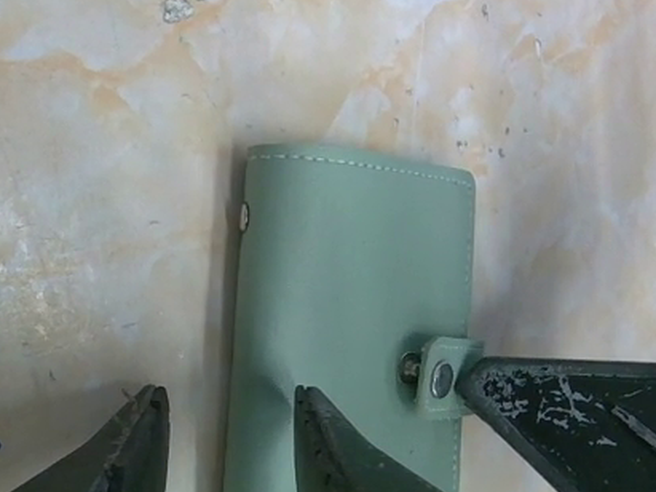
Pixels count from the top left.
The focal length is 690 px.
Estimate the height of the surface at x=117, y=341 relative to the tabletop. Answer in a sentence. Relative to the tabletop, the height of the surface at x=117, y=341 is 0 cm.
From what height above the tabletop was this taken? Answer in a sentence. The lens's height over the tabletop is 13 cm.
